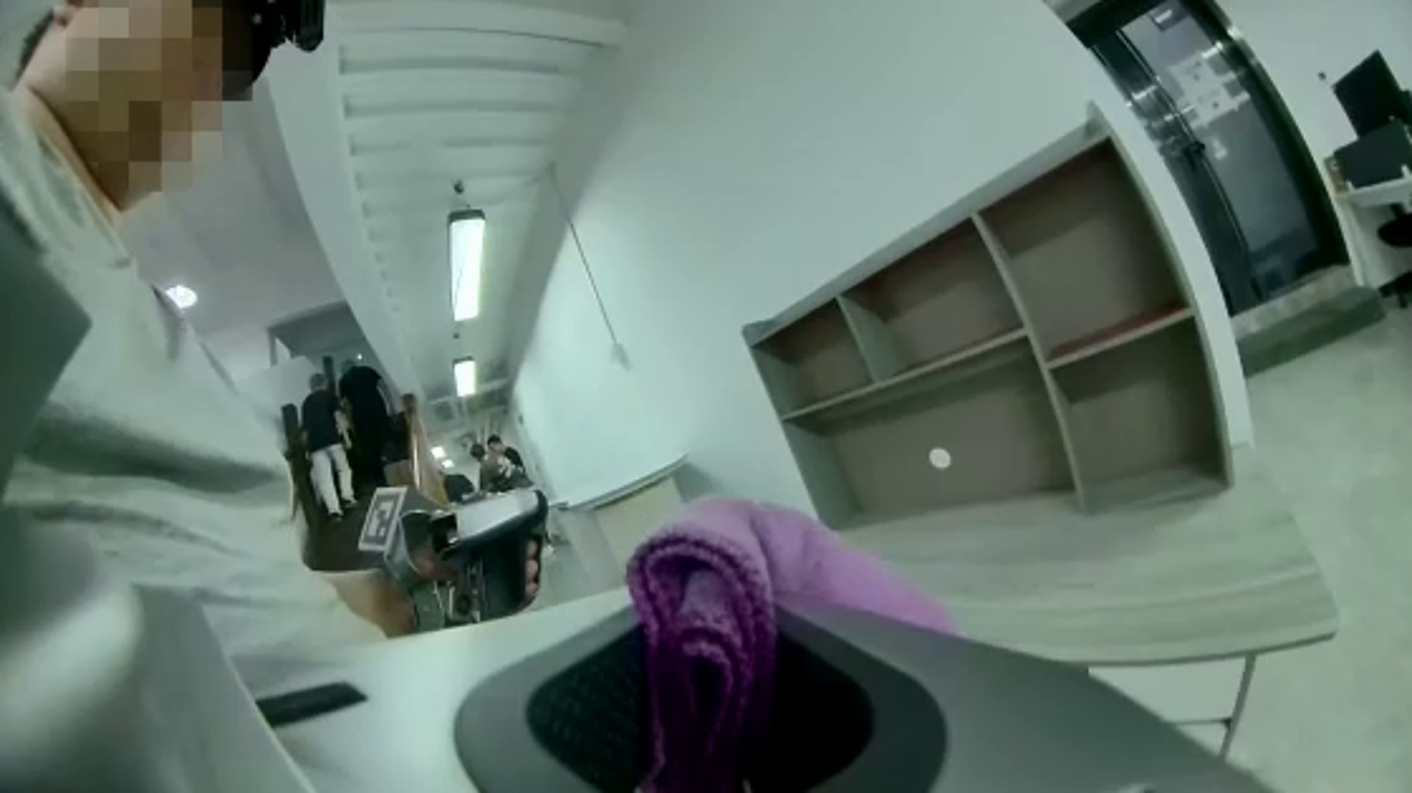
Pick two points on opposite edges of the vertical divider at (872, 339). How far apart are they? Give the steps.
True span ≈ 18.5 cm
Endpoints: (852, 299), (890, 376)
Span in the image = √((890 - 852)² + (376 - 299)²) = 86 px
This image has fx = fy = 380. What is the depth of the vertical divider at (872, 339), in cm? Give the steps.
Depth = focal length × true span / span in the image = 380 × 18.5 / 86 = 81.7 cm
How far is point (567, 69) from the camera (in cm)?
140.8
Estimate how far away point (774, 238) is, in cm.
101.5
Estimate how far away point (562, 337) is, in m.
2.447
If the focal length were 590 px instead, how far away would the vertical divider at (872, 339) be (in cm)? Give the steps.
Depth = focal length × true span / span in the image = 590 × 18.5 / 86 = 126.9 cm
